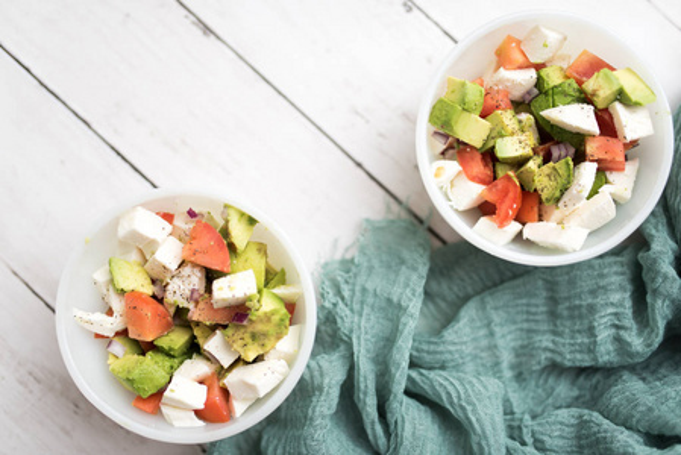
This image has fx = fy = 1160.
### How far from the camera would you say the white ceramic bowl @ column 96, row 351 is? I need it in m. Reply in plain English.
The camera is separated from the white ceramic bowl @ column 96, row 351 by 0.691 m.

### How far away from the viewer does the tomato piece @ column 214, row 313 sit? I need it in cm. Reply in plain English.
The tomato piece @ column 214, row 313 is at a depth of 66.5 cm.

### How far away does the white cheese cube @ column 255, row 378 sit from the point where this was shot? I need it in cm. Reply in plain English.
The z-distance from the camera to the white cheese cube @ column 255, row 378 is 65.7 cm.

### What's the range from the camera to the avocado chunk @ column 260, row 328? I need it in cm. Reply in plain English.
The distance between the lens and the avocado chunk @ column 260, row 328 is 65.6 cm.

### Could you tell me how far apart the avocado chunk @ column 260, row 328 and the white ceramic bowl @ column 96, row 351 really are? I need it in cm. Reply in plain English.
The distance from the avocado chunk @ column 260, row 328 to the white ceramic bowl @ column 96, row 351 is 10.7 cm.

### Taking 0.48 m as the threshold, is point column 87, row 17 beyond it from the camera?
yes

